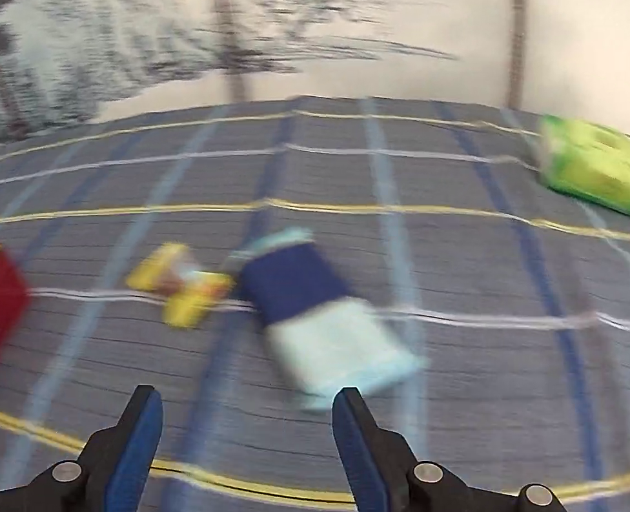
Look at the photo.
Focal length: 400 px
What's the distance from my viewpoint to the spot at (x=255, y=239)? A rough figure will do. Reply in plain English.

The spot at (x=255, y=239) appears at a camera distance of 29 cm.

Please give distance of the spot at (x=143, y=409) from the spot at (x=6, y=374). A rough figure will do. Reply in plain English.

The spot at (x=143, y=409) and the spot at (x=6, y=374) are 20 cm apart.

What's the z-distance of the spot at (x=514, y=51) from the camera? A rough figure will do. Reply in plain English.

The spot at (x=514, y=51) appears at a camera distance of 56 cm.

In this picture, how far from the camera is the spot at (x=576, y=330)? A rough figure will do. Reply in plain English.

The spot at (x=576, y=330) sits 22 cm from the camera.

